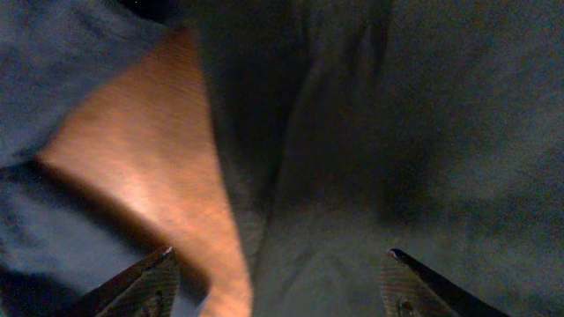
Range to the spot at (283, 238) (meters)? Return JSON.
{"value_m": 0.14}
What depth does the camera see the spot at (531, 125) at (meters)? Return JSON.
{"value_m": 0.11}
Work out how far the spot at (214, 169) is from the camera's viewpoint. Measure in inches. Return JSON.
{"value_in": 6}
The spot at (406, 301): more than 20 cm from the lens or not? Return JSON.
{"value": false}
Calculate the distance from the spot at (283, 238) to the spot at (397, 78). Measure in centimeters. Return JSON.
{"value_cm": 9}
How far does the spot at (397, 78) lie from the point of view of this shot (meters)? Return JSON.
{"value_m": 0.12}
